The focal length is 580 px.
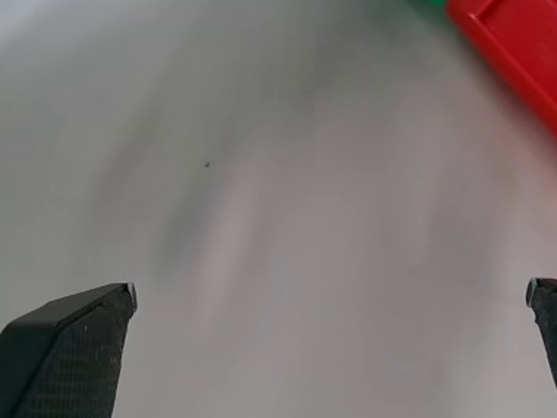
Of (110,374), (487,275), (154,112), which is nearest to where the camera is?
(110,374)

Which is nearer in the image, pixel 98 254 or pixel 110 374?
pixel 110 374

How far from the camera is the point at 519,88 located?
189 mm

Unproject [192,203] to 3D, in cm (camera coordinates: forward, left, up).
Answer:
(20.5, 3.0, 0.2)

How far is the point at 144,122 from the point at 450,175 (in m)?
0.12

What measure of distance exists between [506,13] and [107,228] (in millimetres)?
150

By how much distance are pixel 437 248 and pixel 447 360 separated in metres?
0.04

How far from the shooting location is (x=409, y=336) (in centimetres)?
17.0

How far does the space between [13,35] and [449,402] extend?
8.58 inches

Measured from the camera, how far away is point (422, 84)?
0.719ft

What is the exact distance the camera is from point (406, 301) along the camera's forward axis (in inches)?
6.97

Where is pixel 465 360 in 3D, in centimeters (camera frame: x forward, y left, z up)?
(16.4, -5.4, -4.4)

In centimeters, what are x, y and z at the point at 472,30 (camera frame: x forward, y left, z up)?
(19.6, -6.5, 6.0)

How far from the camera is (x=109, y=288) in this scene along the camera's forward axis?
95mm

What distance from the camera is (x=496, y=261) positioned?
18.0 centimetres

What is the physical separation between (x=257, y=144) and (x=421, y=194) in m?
0.06

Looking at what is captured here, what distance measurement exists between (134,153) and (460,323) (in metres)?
0.13

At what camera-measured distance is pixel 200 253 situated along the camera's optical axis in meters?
0.19

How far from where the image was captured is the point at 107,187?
212 millimetres

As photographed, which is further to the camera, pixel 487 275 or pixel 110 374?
pixel 487 275

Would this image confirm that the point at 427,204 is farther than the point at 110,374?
Yes

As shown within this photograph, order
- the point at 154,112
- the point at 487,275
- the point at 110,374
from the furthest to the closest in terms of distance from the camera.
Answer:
the point at 154,112 > the point at 487,275 > the point at 110,374

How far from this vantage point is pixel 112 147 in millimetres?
221
